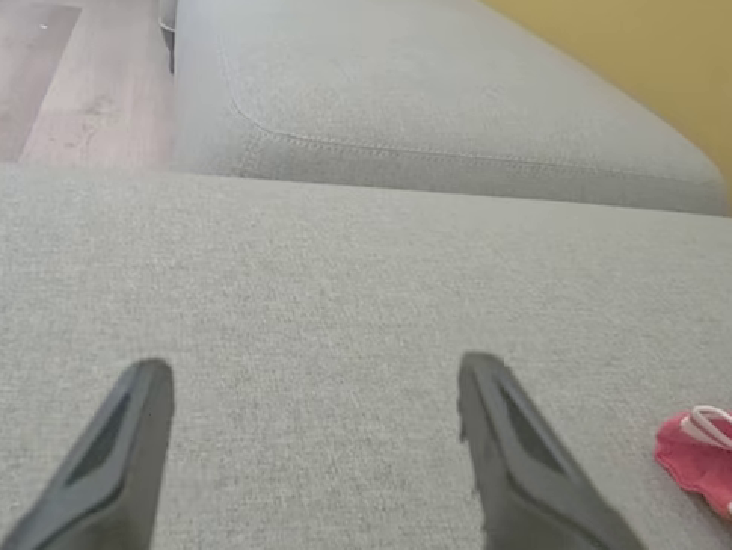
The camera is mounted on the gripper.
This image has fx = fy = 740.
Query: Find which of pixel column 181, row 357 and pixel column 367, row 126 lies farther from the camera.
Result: pixel column 367, row 126
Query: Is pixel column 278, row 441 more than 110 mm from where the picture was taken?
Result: yep
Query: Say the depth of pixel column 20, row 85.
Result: 1595 mm
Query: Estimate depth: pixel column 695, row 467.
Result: 272 mm
